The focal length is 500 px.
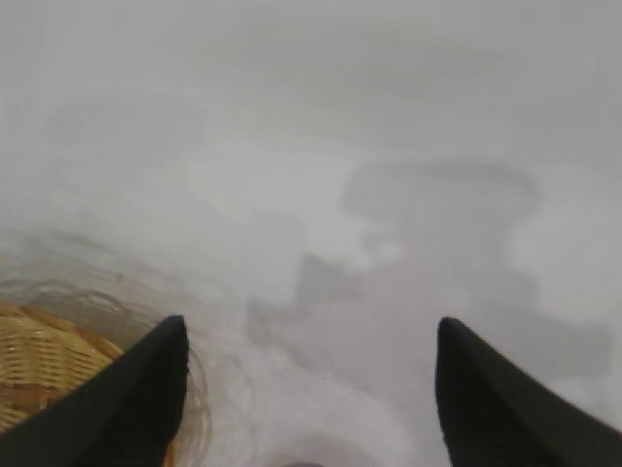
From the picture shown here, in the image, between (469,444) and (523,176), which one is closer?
(469,444)

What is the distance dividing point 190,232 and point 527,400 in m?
0.21

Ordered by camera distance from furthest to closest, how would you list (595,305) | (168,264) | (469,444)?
(168,264)
(595,305)
(469,444)

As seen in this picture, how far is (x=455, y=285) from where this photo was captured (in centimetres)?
23.1

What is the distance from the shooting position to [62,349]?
0.844 ft

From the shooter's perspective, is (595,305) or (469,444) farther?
(595,305)

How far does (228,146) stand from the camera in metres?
0.27

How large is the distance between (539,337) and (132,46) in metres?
0.26

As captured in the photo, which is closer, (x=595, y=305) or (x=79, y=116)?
(x=595, y=305)

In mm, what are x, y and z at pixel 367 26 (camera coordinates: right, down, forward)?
(27, -99, 252)

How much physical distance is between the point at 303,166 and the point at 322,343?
0.09m

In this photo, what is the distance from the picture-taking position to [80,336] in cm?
23.4

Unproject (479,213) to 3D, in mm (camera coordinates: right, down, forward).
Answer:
(76, -5, 231)

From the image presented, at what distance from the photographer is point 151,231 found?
0.27 metres

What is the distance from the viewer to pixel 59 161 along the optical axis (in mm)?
292

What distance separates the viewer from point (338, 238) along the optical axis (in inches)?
9.71

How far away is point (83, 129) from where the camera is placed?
289 millimetres

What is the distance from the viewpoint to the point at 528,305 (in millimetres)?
223

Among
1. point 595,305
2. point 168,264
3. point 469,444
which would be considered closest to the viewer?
point 469,444

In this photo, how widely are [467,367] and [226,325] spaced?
17.9 centimetres

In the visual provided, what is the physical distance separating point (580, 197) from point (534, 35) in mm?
77

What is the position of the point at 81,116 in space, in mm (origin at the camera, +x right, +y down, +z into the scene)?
(-135, -62, 291)

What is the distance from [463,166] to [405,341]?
3.41 inches
